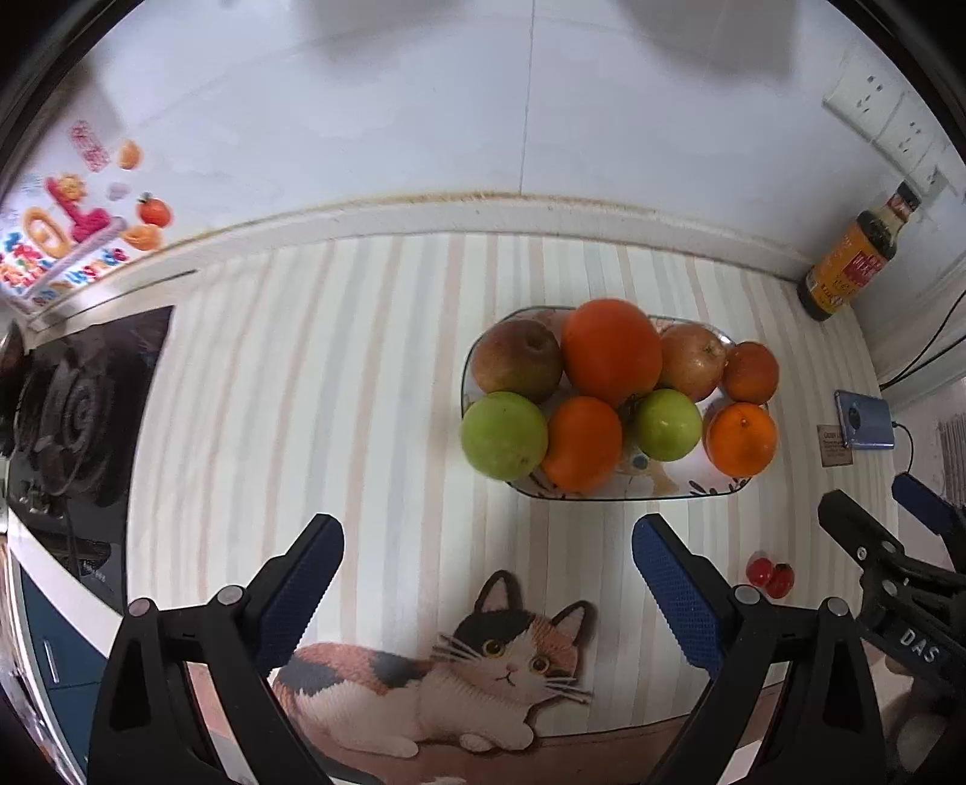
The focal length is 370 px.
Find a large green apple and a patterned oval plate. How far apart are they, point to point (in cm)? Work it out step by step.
Large green apple: at (505, 429), depth: about 21.0 cm
Patterned oval plate: at (639, 478), depth: about 26.5 cm
Difference across the image: about 11.5 cm
Depth difference = 26.5 - 21.0 = 5.5 cm
Total distance = sqrt(difference across the image^2 + depth difference^2) = sqrt(11.5^2 + 5.5^2) = 12.7 cm
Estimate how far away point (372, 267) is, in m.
0.347
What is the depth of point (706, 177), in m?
0.262
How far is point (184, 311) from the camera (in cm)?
34.0
